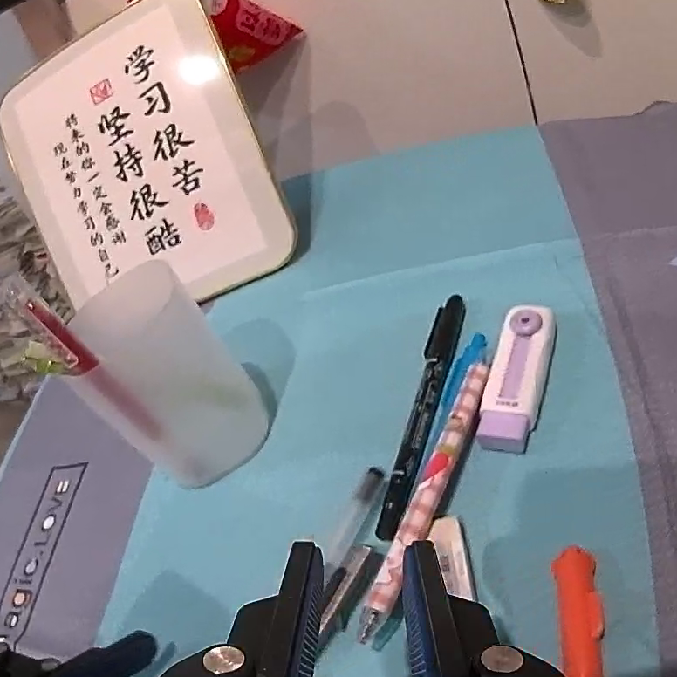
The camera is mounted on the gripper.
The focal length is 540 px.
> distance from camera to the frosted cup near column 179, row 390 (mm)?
229 mm.
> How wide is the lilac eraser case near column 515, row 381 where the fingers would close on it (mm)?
26 mm.
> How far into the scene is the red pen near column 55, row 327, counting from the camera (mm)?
184 mm.
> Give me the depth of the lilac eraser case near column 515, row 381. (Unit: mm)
228 mm.
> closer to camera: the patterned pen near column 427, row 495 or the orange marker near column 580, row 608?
The orange marker.
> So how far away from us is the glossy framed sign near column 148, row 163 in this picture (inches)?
13.3 in.
